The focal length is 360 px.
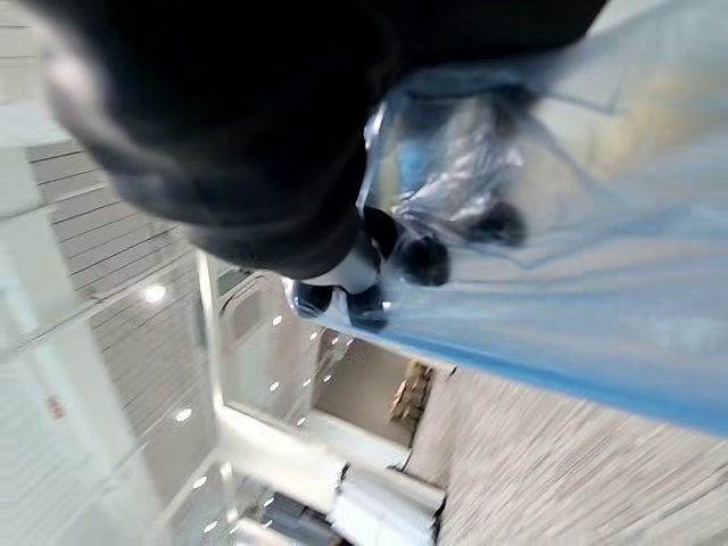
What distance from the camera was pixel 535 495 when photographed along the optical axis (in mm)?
1562

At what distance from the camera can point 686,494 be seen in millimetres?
891

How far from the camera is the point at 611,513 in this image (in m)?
1.100

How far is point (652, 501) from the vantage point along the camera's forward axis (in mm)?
978

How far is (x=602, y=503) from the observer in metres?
1.156

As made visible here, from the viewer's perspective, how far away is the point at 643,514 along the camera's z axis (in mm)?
989
